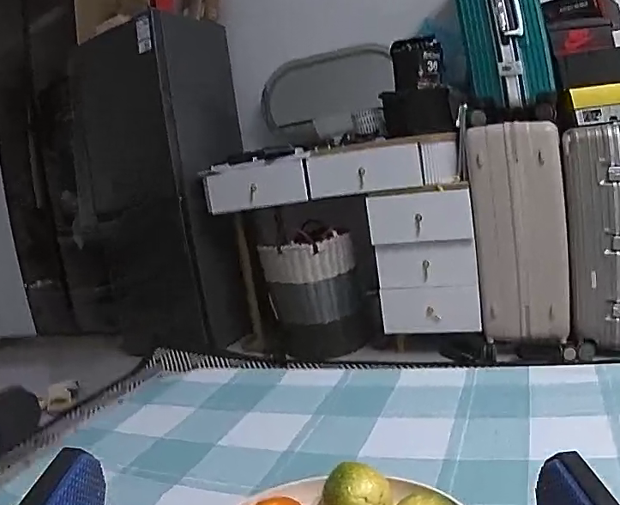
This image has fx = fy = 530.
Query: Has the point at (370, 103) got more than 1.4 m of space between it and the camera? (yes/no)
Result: yes
